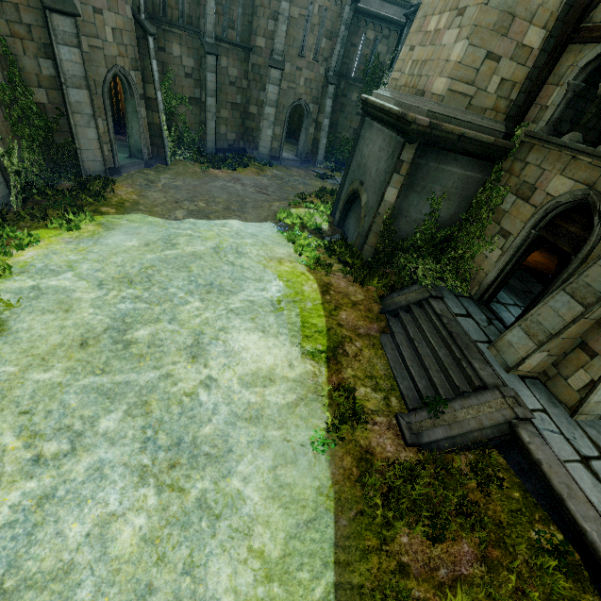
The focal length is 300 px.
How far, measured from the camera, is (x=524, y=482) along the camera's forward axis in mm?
5702

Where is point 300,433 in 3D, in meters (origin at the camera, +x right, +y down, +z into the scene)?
(0.00, 2.59, 5.88)

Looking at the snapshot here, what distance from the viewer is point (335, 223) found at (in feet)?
46.2

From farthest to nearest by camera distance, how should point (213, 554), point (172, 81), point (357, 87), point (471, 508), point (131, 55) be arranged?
point (357, 87) > point (172, 81) > point (131, 55) > point (471, 508) > point (213, 554)

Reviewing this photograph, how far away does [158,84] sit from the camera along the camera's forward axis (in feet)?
47.1

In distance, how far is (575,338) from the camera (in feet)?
20.9

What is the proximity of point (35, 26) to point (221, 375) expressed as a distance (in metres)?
13.1

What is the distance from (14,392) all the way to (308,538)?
17.2 ft

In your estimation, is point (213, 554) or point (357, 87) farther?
point (357, 87)

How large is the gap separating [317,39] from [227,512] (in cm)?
2394

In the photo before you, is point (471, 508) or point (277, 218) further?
point (277, 218)

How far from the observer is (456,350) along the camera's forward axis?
24.3ft

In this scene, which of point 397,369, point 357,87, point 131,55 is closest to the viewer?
point 397,369

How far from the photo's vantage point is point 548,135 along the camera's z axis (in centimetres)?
778

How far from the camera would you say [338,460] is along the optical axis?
18.5 feet

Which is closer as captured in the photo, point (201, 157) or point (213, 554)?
point (213, 554)

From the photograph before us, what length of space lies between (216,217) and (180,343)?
7.05 meters

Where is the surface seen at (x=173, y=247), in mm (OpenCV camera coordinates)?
(-3909, -1621, 9247)

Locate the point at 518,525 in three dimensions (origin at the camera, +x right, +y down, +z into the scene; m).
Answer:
(3.68, 3.81, 5.12)

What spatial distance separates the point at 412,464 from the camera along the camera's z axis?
18.7 ft

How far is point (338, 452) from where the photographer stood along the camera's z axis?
18.9ft

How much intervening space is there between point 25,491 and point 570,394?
977cm

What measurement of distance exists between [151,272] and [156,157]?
1083cm
